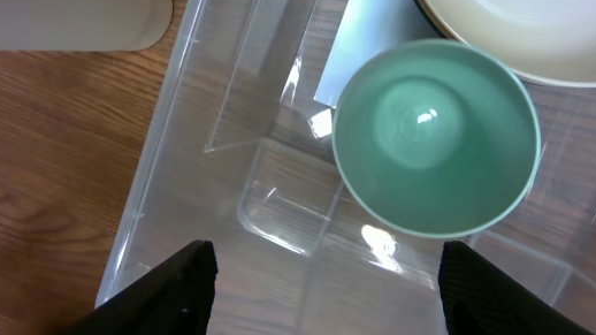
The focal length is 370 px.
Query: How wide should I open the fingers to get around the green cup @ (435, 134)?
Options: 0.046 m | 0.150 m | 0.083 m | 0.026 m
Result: 0.083 m
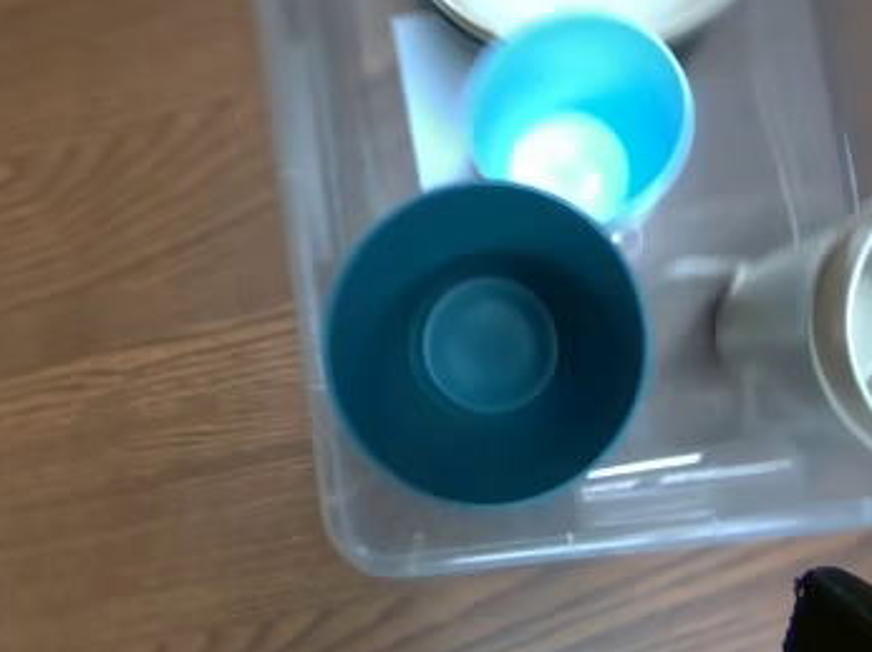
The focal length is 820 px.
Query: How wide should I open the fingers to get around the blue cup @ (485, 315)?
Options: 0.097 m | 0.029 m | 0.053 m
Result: 0.097 m
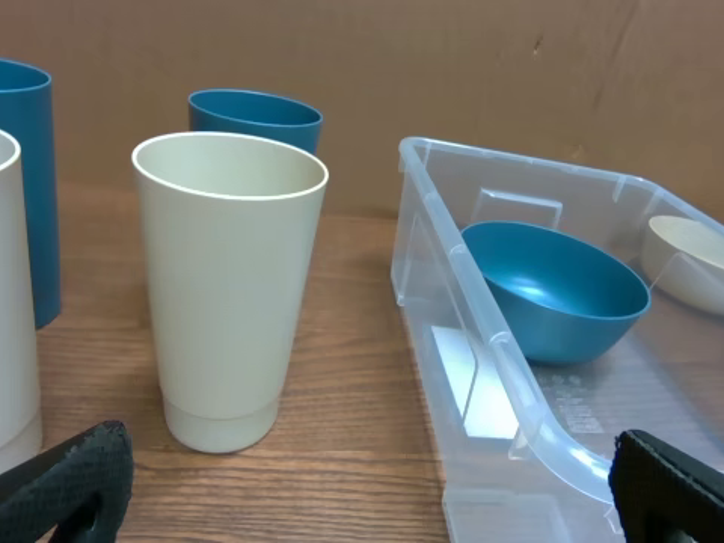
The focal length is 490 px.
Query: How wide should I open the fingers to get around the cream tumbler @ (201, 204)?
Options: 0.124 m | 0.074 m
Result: 0.074 m
